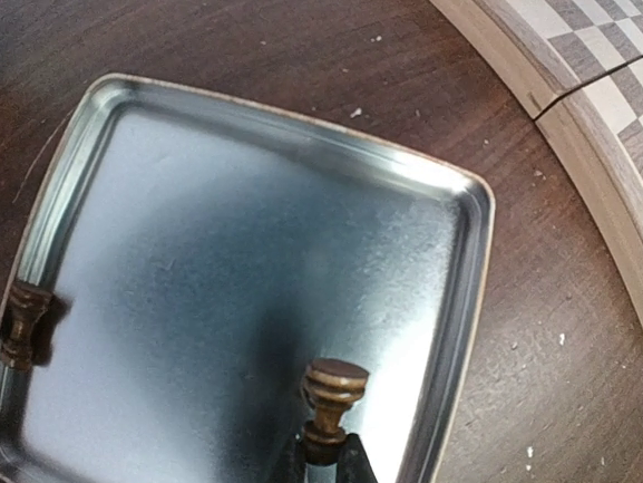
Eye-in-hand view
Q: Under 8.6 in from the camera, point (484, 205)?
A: yes
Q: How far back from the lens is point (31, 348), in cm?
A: roughly 11 cm
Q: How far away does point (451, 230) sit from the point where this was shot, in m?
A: roughly 0.14 m
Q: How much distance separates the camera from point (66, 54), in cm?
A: roughly 15 cm
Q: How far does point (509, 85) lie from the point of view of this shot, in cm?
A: roughly 16 cm
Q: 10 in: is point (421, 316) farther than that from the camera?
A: no
